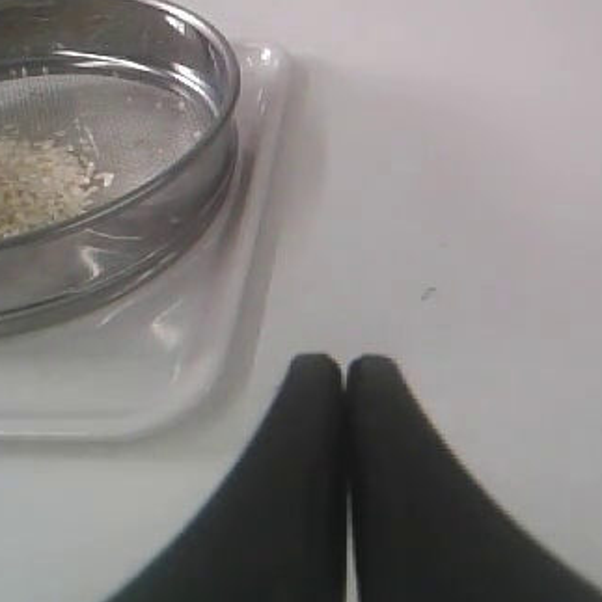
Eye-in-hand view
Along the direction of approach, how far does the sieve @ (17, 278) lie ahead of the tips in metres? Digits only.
0.195

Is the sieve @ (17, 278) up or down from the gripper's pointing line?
down

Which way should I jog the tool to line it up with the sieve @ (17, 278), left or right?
left

